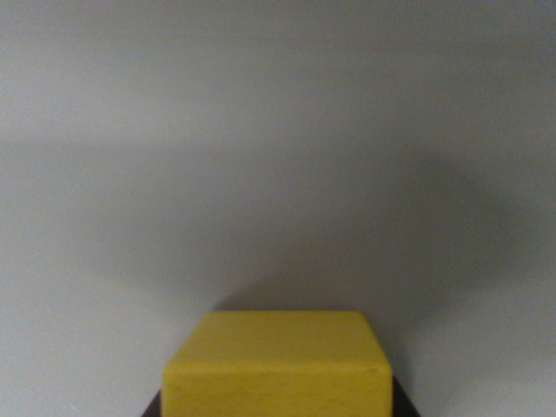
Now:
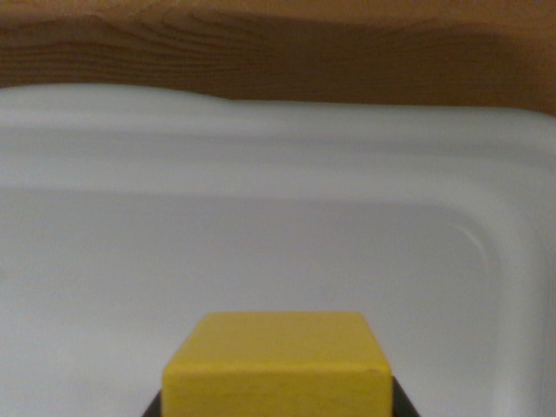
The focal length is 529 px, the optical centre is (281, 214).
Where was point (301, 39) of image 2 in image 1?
out of view
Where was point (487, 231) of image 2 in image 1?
out of view
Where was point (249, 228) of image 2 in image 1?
[154, 230]
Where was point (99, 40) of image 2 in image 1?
out of view
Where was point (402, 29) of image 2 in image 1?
out of view
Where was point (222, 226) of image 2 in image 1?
[82, 226]
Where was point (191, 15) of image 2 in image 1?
out of view
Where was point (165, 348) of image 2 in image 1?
out of view
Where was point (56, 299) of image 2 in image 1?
out of view
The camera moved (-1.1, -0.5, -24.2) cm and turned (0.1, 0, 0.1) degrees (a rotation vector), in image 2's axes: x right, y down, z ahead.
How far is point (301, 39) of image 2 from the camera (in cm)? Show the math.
In image 1: out of view, so can't triangulate
Depth: about 37.7 cm
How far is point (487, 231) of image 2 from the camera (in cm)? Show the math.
In image 1: out of view, so can't triangulate
Depth: about 37.4 cm
